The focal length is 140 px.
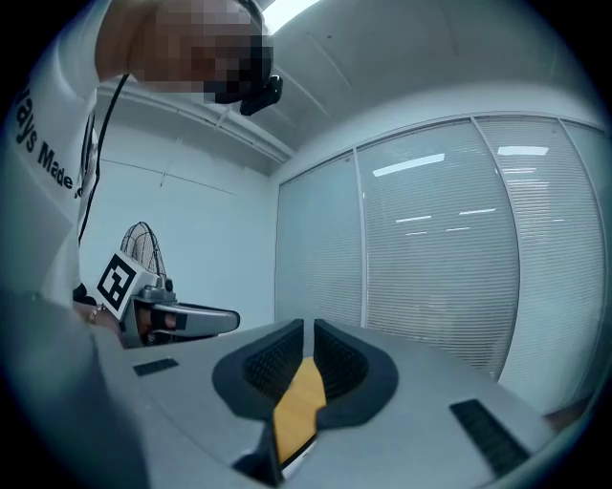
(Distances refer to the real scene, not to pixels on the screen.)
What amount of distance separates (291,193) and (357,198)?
90.2 centimetres

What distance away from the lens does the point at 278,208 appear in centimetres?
190.1

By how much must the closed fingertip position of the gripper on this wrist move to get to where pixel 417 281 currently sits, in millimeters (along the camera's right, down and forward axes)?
(754, 179, 721)

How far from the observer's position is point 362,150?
118.3cm

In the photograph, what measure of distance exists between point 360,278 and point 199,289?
1558 millimetres

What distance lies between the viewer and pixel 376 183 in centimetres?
108.5

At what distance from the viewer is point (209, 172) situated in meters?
1.452

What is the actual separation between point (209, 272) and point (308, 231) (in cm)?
115.2

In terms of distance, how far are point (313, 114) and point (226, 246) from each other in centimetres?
223.5

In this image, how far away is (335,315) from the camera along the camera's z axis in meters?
1.196

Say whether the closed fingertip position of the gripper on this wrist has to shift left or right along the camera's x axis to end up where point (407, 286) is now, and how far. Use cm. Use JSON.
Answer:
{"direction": "right", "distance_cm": 70.2}

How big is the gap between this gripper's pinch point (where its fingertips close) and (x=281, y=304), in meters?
1.698

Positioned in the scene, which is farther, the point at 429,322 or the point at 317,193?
the point at 317,193

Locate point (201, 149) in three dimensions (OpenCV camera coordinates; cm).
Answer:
(-131.9, -122.1, 135.8)

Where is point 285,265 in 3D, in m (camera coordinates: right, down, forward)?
(-0.255, 0.212, 1.682)

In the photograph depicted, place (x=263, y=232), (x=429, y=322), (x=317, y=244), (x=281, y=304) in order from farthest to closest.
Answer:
1. (x=263, y=232)
2. (x=281, y=304)
3. (x=317, y=244)
4. (x=429, y=322)

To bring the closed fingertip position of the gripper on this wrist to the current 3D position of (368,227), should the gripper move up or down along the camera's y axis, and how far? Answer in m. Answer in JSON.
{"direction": "up", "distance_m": 0.208}

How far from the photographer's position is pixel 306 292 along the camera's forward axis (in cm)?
143.5

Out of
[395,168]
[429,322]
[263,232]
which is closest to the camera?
[429,322]

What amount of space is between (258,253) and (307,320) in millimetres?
1014

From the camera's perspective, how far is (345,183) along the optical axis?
4.196ft

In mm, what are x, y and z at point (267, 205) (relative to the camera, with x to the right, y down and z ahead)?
(-580, -602, 2018)

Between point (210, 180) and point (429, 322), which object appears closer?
point (429, 322)

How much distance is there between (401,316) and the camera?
2.818 ft

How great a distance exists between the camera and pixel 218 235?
149.0 centimetres

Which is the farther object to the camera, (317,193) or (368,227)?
(317,193)

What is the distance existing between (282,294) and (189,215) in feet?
4.507
